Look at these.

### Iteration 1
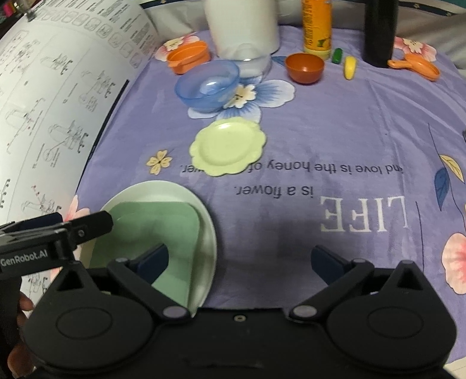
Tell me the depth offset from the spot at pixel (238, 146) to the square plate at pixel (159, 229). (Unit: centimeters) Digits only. -4.2
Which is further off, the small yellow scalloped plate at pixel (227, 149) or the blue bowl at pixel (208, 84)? blue bowl

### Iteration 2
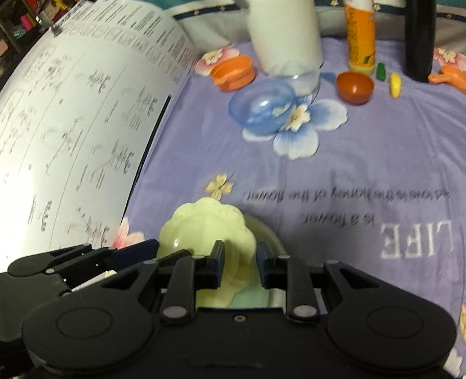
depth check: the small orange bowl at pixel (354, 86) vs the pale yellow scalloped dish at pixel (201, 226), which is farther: small orange bowl
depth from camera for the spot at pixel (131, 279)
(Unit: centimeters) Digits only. 7.8
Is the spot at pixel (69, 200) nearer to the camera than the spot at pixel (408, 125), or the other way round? spot at pixel (408, 125)
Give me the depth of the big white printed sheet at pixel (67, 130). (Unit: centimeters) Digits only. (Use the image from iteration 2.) 31.2
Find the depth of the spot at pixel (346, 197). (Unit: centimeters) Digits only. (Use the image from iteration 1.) 21.5
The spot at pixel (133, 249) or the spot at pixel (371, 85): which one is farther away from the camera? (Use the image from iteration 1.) spot at pixel (371, 85)
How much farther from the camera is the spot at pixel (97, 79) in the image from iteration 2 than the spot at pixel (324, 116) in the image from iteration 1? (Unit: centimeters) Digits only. 6.3
